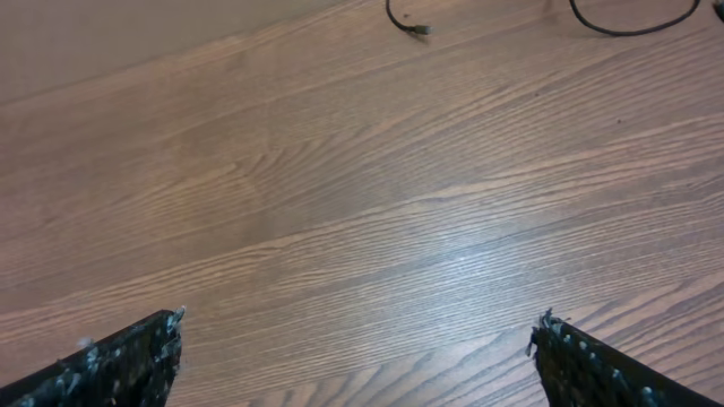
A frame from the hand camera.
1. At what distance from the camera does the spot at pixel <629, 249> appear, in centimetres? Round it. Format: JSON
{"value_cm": 37}
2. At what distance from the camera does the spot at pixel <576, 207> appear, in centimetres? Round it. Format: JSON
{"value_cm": 39}
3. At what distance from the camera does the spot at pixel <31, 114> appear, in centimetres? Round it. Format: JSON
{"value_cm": 59}
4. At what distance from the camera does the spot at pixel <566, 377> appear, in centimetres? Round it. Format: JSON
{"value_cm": 8}
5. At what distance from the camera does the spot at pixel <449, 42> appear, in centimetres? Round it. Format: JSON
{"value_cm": 52}
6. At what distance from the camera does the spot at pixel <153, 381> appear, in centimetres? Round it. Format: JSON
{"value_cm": 8}
